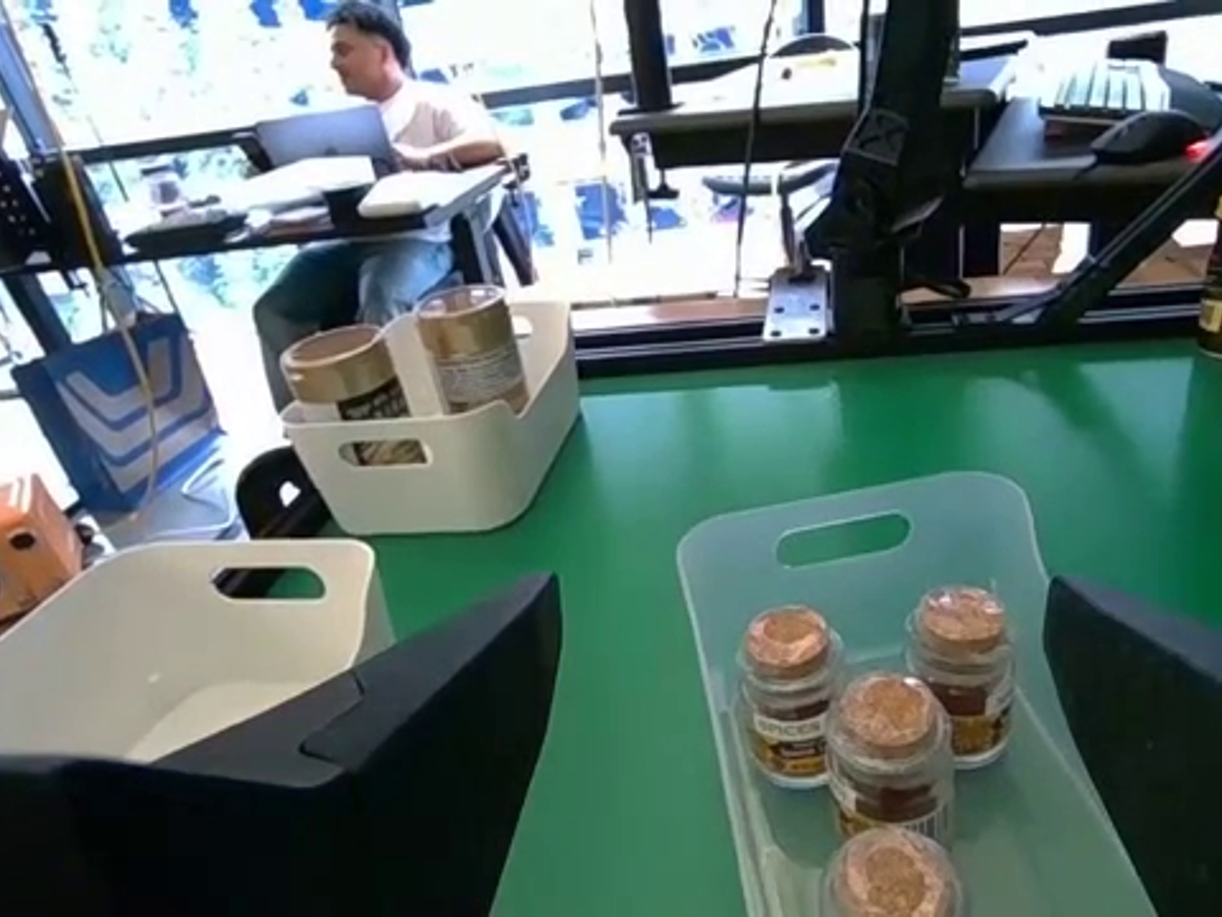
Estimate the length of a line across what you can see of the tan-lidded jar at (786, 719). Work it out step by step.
True size: about 6.7 cm
Opposite edges: (783, 785), (792, 607)
Size in the image = sqrt((792 - 783)^2 + (785 - 607)^2) = 178 px
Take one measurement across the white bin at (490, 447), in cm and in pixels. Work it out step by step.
True size: about 19.3 cm
Opposite edges: (302, 456), (580, 392)
Size in the image = sqrt((580 - 302)^2 + (456 - 392)^2) = 285 px
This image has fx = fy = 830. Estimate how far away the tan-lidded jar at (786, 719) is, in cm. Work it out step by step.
Distance from the camera = focal length * true size / size in the image = 830 * 6.7 / 178 = 31.2 cm
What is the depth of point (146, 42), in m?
2.948
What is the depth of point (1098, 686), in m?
0.092
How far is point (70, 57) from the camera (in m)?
2.968
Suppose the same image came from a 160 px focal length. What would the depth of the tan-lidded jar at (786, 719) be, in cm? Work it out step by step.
Distance from the camera = focal length * true size / size in the image = 160 * 6.7 / 178 = 6.0 cm
